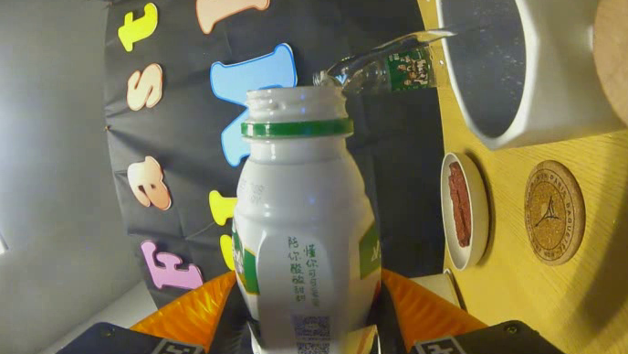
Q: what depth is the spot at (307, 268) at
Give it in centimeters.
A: 9.4 cm
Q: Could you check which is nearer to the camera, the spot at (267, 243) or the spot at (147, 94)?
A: the spot at (267, 243)
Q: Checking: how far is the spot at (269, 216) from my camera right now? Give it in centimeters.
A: 9.3 cm
